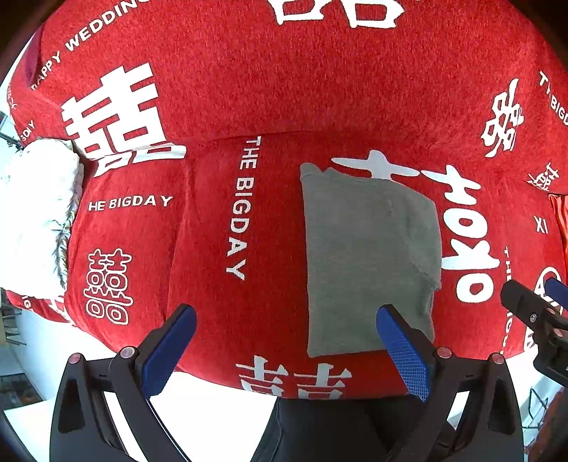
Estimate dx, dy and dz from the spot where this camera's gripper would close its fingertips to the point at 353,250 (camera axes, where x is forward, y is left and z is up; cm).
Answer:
(16.4, -9.4, 2.5)

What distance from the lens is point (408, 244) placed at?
11.47 inches

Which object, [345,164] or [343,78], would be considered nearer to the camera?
[343,78]

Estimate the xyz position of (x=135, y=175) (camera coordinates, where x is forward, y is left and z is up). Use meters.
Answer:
(0.434, 0.377, 0.167)

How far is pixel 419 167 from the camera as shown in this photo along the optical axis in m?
0.38

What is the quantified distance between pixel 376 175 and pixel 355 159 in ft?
0.17

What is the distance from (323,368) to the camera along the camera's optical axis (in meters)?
0.31

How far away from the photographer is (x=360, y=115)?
12.43 inches

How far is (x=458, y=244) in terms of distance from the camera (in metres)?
0.33

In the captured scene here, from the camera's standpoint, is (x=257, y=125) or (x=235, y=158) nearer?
(x=257, y=125)

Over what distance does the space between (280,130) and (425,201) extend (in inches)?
11.50

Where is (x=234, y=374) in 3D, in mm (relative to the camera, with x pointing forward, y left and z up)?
(334, 93, -235)

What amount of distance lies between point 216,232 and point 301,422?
380 millimetres

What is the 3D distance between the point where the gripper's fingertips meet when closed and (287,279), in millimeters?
211

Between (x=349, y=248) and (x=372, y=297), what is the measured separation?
0.08 m

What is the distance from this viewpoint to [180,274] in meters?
0.37

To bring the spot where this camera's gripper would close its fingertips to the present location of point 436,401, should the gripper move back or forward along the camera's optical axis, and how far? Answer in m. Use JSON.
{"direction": "back", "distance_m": 0.090}

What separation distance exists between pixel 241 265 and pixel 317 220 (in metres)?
0.14

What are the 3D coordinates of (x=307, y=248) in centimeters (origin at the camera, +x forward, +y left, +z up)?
(30.6, -3.1, -0.9)

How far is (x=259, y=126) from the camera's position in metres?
0.36

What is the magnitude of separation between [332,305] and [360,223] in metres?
0.12

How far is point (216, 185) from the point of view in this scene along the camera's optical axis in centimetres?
41.0

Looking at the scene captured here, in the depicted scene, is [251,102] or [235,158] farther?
[235,158]

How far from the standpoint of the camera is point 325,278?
0.29 meters

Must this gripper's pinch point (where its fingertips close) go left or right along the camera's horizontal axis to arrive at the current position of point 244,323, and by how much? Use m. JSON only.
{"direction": "left", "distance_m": 0.067}
